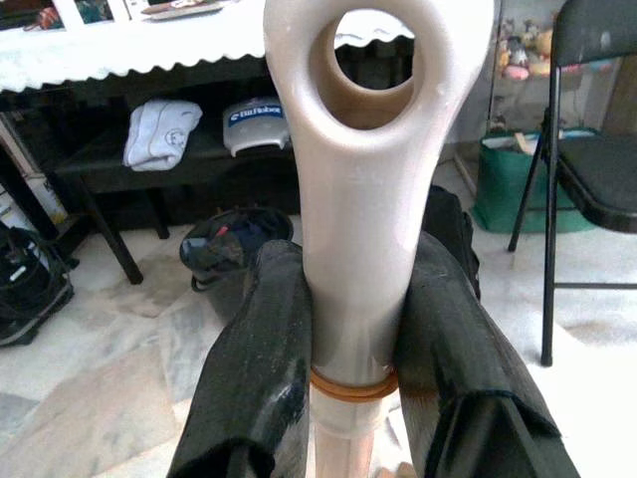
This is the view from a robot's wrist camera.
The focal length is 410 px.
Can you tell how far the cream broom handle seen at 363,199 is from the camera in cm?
6.3
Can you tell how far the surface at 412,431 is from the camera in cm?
7.4
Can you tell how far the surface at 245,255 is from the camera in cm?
90.6
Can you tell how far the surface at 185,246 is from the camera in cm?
95.6
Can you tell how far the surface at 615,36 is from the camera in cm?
79.2
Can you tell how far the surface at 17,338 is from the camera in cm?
106.4
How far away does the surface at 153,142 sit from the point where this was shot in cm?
95.4
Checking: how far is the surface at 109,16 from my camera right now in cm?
103.7
